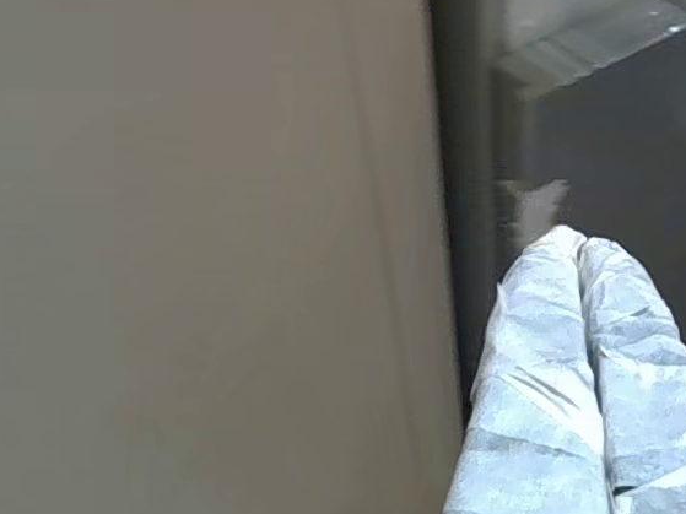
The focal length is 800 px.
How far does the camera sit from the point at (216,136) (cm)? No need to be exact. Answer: The depth is 57cm.
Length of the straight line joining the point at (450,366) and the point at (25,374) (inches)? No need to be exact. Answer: It comes to 18in.
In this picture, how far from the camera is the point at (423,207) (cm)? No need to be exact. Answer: Depth: 72cm.
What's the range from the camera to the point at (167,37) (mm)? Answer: 513mm from the camera.
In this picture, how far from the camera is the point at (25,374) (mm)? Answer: Around 599mm.
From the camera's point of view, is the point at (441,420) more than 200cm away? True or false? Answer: false
